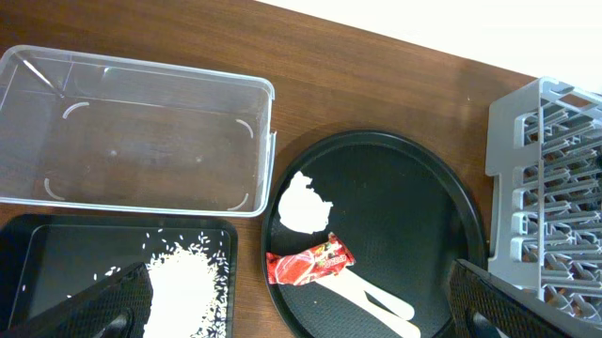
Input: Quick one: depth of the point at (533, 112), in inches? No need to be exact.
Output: 20 inches.
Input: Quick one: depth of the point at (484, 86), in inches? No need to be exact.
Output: 25 inches.
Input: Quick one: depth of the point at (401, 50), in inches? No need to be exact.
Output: 24 inches.
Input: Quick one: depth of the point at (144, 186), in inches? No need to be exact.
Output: 17 inches.
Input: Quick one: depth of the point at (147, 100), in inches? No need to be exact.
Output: 18 inches.
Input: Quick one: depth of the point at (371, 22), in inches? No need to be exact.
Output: 23 inches.
